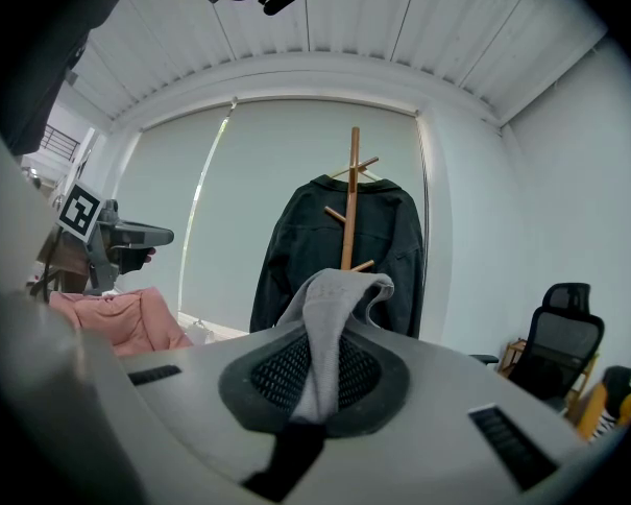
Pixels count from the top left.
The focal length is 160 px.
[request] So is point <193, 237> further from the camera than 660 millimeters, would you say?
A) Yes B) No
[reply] A
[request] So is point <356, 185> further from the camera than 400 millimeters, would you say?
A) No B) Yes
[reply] B
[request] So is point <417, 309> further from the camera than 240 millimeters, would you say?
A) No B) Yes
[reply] B
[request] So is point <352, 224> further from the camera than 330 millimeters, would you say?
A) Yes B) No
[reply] A
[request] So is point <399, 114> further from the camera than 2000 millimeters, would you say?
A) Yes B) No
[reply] B
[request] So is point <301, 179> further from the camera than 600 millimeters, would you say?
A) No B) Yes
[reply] B
